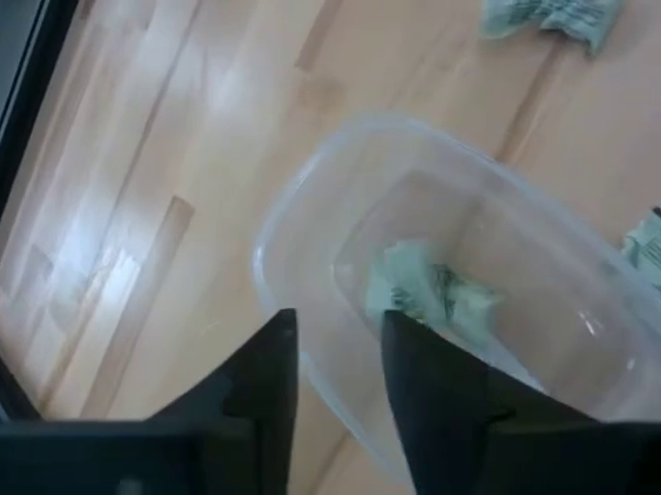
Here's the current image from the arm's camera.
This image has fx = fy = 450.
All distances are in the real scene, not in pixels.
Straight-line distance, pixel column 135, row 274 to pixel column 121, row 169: 7.4 cm.
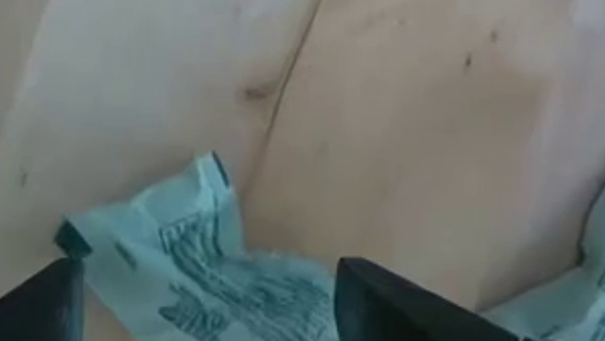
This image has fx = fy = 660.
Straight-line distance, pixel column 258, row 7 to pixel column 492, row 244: 5.9 cm.
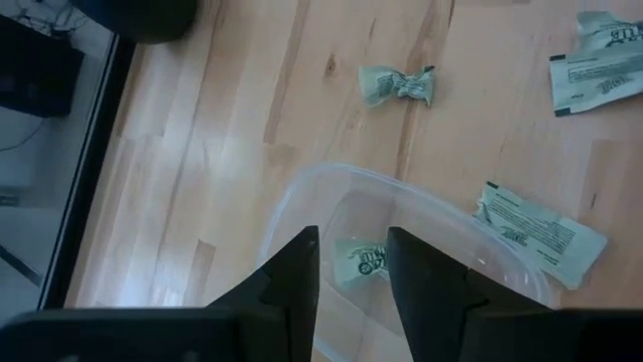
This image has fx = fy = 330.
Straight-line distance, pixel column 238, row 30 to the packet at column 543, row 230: 29.4 cm.
